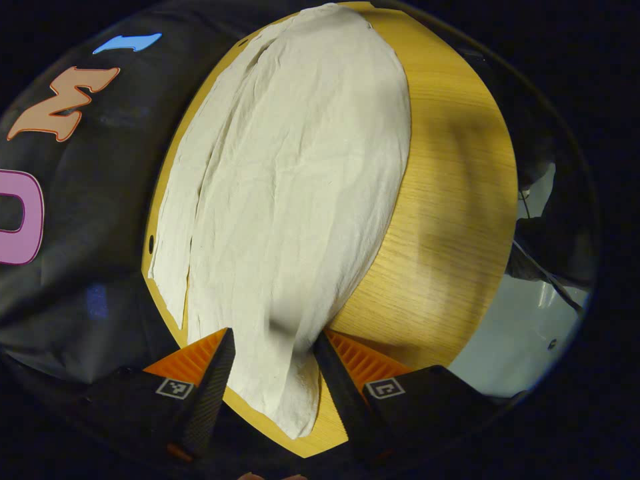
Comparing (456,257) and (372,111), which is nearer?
(456,257)

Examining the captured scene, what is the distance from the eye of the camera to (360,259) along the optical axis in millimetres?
123

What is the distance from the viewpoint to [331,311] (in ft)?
0.421

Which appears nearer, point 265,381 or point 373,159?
point 373,159

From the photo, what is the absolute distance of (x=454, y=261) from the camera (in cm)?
9.6

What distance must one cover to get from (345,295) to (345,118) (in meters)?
0.137

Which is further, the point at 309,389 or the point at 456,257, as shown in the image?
the point at 309,389

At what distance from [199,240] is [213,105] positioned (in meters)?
0.307

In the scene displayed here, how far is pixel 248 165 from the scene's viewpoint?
19.2cm

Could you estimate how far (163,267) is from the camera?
340 mm

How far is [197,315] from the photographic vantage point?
231mm

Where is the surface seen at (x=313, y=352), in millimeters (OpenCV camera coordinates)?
(-1, 88, 130)

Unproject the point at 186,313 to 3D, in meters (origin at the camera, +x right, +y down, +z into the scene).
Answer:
(-0.200, 0.130, 0.262)

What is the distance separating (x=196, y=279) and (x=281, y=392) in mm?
187

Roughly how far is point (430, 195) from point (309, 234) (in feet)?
0.268

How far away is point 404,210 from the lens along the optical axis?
11.4cm

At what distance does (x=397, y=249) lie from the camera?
115mm

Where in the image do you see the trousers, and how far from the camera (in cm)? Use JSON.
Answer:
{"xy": [292, 193], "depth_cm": 15.4}
